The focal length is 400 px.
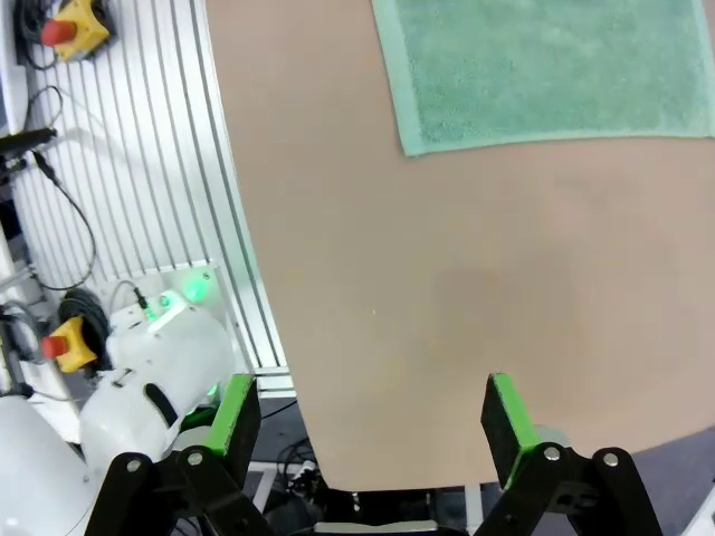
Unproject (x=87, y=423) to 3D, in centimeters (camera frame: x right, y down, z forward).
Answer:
(-30.1, 16.8, 35.7)

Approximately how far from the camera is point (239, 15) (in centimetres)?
29.4

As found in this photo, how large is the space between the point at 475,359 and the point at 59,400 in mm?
802

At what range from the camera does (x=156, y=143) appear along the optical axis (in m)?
0.485

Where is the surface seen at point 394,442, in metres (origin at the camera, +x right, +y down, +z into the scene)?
(0.043, 0.201, 0.449)

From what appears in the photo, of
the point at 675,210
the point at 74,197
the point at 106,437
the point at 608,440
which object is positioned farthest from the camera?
the point at 74,197

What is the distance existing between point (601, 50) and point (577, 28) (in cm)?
2.9

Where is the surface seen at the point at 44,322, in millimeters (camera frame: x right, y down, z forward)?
(-602, 94, 605)

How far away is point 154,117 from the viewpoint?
1.547 ft

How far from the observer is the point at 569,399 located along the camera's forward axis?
40.0 cm

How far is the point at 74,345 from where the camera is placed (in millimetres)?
562

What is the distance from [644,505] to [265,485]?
1.941 m

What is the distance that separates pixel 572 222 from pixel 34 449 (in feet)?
1.670

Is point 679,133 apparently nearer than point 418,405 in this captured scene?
Yes

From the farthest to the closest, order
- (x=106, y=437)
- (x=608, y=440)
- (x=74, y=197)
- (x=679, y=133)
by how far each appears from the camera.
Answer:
(x=74, y=197), (x=608, y=440), (x=106, y=437), (x=679, y=133)

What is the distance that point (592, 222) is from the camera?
0.326 metres

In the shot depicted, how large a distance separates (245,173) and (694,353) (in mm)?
542

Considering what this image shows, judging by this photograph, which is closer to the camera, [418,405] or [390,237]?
[390,237]

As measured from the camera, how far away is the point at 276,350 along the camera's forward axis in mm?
580

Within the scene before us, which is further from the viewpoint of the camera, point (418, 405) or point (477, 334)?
point (418, 405)

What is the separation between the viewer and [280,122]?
0.328 metres

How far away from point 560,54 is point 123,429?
0.555 metres

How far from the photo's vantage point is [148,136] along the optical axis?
482 mm
